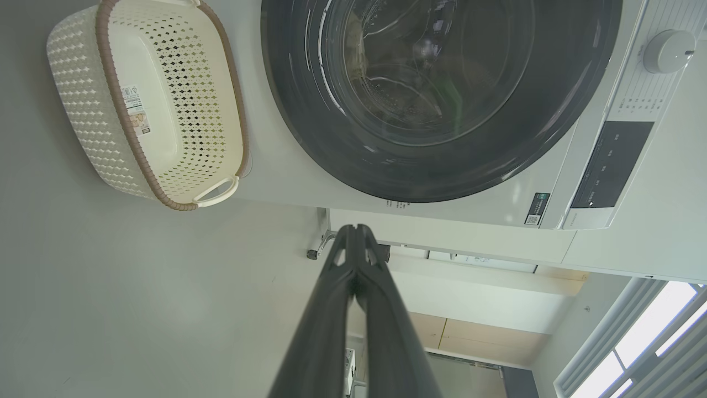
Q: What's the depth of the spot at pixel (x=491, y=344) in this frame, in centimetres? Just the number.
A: 451.2
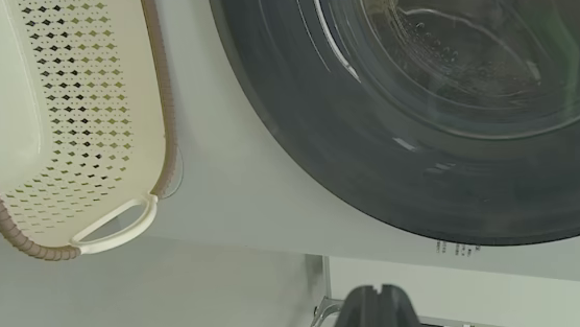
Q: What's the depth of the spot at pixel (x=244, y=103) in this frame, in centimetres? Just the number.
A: 53.4
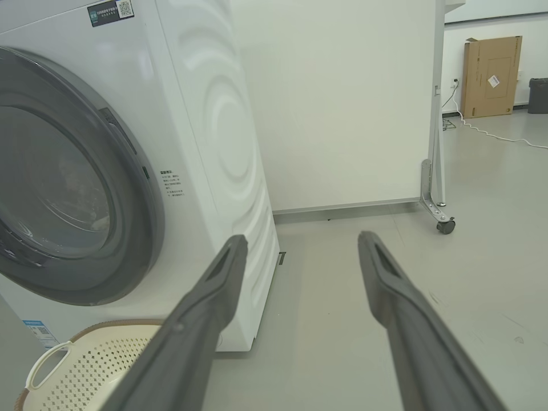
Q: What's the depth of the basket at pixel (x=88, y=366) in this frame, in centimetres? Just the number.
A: 66.6
